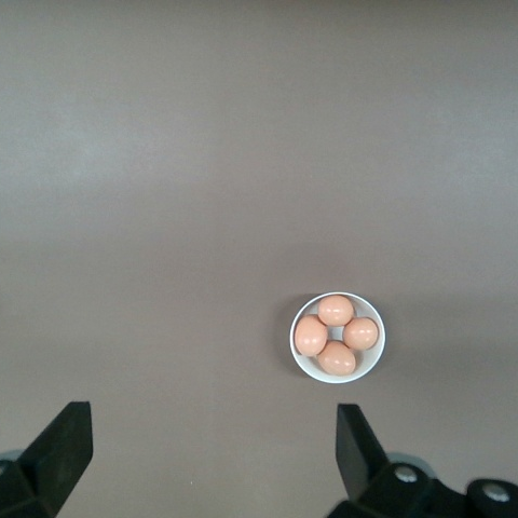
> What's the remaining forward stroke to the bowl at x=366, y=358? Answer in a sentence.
Looking down the gripper's axis, the fingertips are behind the bowl at x=366, y=358 by 36 centimetres.
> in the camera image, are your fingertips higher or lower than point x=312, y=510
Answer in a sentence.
The fingertips are higher in the camera image.
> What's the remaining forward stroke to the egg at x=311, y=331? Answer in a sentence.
Looking down the gripper's axis, the fingertips are behind the egg at x=311, y=331 by 35 centimetres.
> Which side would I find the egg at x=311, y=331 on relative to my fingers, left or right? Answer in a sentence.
From the hand's current position, the egg at x=311, y=331 is to the right.
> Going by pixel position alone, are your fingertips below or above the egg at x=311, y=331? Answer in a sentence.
In the picture, the fingertips are below the egg at x=311, y=331.
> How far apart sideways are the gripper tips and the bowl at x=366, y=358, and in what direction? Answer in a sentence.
The horizontal offset in the image from the tool tip to the bowl at x=366, y=358 is 17 centimetres right.
